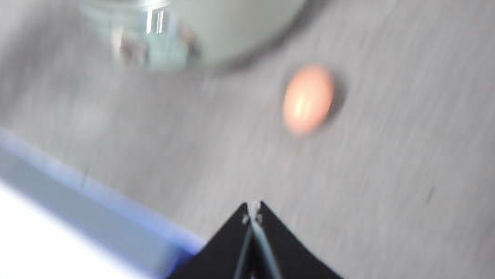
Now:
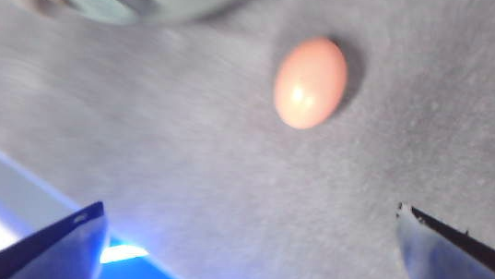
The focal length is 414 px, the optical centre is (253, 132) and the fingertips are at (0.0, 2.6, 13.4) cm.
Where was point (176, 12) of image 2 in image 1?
[220, 54]
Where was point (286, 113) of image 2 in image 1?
[292, 118]
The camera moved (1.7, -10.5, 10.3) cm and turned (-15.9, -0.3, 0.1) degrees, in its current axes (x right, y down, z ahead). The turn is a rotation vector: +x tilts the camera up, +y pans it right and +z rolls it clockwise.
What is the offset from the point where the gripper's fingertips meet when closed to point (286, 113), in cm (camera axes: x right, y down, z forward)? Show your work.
In image 1: (292, 118)
Lens distortion: small
With the camera's turn undone = (292, 118) rotated by (15.9, 0.3, -0.1) degrees = (296, -1)
Parallax in y = -1 - 113 = -114 px
Pixels from centre = -1 - 132 = -133 px
Depth = (focal length * move down - pixels from centre * move ahead) / parallax = (414 * (-10.5) - (-133) * 10.3) / (-114) = (-4347 - (-1369.9)) / (-114) = -2977.1 / (-114) = 26.1 cm
Right of the camera = (x - centre x) * depth / focal length = (286 - 253) * 26.1 / 414 = 2.1 cm
Down from the camera = (y - centre y) * depth / focal length = (113 - 132) * 26.1 / 414 = -1.2 cm
From the fingertips = (right, down, depth) - fingertips = (2.1, -1.2, 26.1) - (0.0, 2.6, 13.4) = (2.1, -3.8, 12.7) cm
Would closing now pinch that exact spot? no
